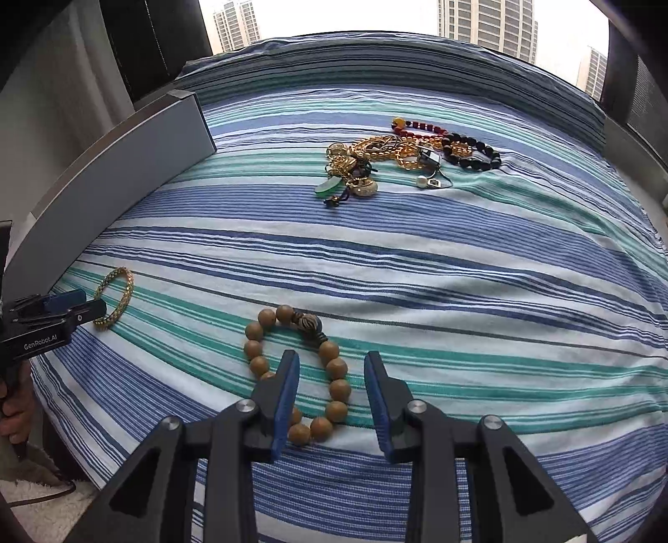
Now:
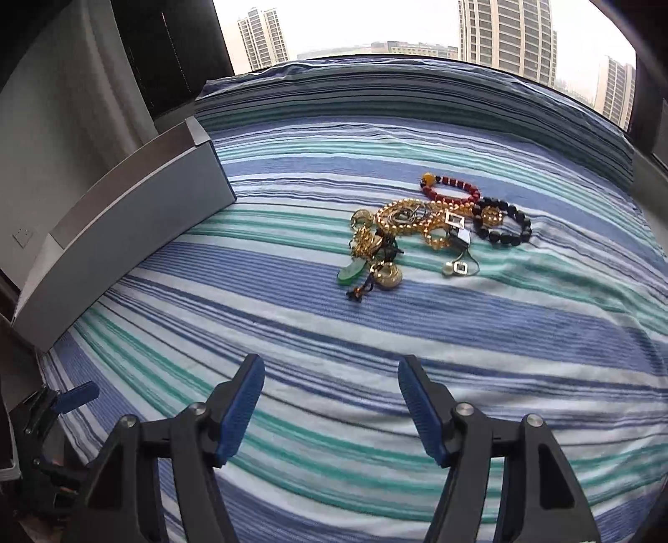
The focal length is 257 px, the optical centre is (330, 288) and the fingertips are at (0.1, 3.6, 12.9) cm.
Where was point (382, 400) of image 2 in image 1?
[367, 289]
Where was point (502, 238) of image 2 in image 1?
[473, 163]
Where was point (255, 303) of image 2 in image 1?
[234, 222]
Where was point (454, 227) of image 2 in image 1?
[424, 150]
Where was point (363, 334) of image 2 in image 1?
[342, 233]
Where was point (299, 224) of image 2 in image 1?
[277, 160]
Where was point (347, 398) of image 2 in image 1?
[330, 290]
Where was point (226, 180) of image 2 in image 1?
[207, 131]
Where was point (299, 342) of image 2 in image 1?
[278, 246]
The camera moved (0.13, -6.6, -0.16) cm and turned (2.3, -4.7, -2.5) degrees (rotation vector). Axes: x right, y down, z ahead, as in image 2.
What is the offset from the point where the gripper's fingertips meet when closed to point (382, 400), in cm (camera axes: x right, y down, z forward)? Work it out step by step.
Match in image 1: (367, 289)
Lens distortion: too large to triangulate
Depth by eye ≈ 15.7 cm
Right of the camera ≈ 3.5 cm
Down from the camera ≈ 7.5 cm
Offset = (right, down, depth) - fingertips = (3.5, 7.5, 15.7) - (0.1, 3.6, 12.9) = (3.4, 3.9, 2.8) cm
Would closing now pinch that exact spot? no
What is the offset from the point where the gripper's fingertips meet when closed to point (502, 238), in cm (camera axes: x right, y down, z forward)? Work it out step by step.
Match in image 1: (473, 163)
Lens distortion: too large to triangulate
Depth by eye ≈ 21.0 cm
Right of the camera ≈ 17.1 cm
Down from the camera ≈ -4.9 cm
Offset = (right, down, depth) - fingertips = (17.1, -4.9, 21.0) - (0.1, 3.6, 12.9) = (17.0, -8.5, 8.1) cm
Would closing now pinch that exact spot? no
